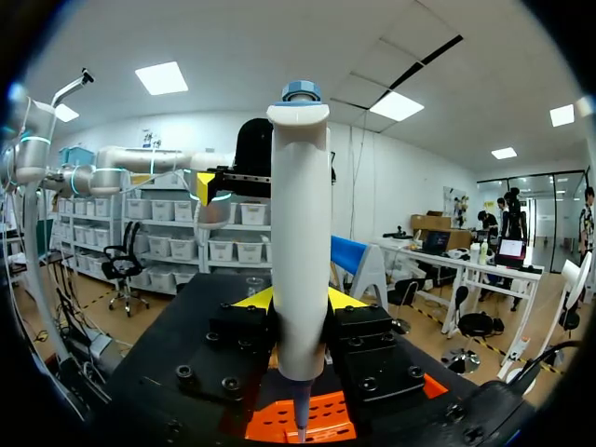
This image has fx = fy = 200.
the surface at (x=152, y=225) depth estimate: 7 feet
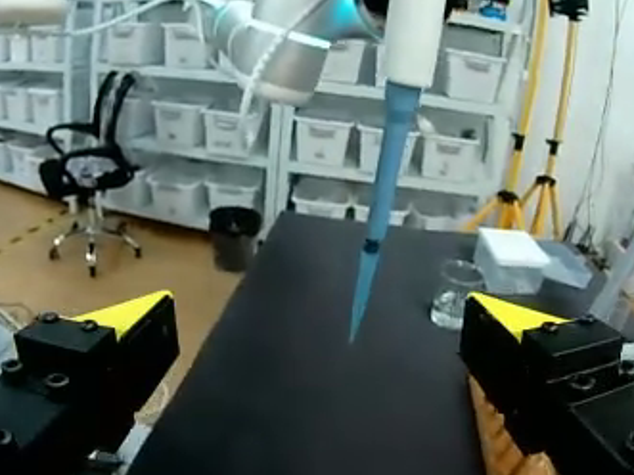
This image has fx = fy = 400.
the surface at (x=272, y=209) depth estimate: 7 feet
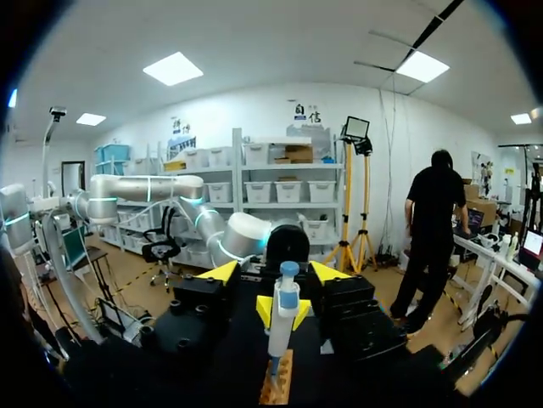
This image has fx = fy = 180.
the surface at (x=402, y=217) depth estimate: 7 feet
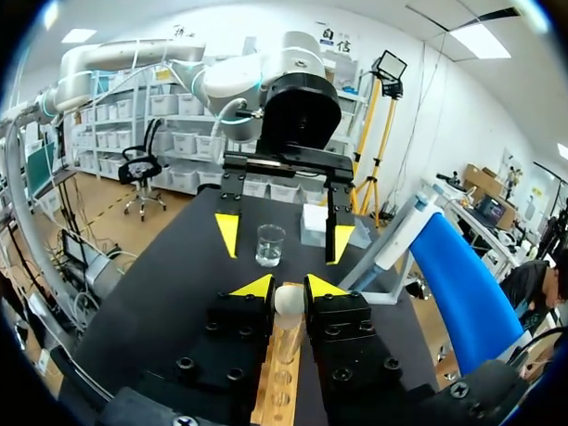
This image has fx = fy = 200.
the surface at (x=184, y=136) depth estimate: 6 feet
